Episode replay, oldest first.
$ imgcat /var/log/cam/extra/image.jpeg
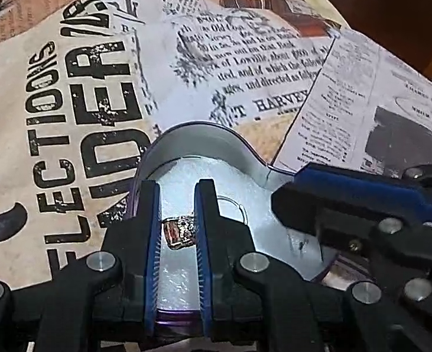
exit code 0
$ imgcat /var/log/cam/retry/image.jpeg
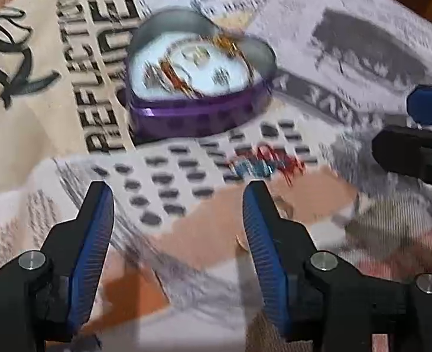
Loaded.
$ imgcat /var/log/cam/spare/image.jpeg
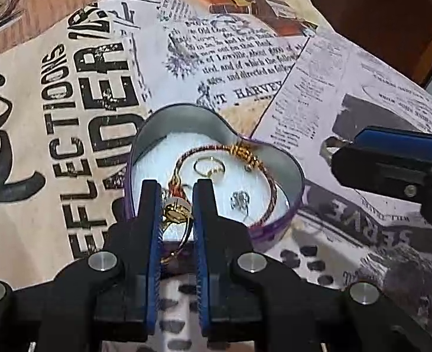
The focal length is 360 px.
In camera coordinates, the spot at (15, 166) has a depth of 7.8 in.
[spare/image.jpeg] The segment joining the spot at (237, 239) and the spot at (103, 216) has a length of 4.7 in.
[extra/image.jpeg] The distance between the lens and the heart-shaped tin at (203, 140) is 7.2 in.
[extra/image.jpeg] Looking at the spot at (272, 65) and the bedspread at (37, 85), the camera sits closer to the bedspread at (37, 85).
